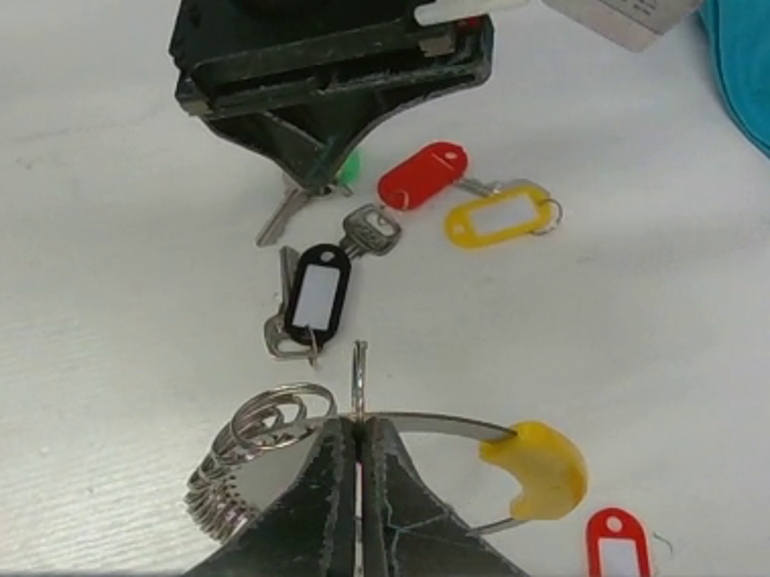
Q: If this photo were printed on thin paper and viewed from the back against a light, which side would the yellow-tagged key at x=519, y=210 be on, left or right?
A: left
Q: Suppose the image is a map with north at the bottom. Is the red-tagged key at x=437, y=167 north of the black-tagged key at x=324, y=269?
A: no
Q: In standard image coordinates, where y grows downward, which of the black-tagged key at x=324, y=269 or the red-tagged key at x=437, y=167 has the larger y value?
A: the black-tagged key
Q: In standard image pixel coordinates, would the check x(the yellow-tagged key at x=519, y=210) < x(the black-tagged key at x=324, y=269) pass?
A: no
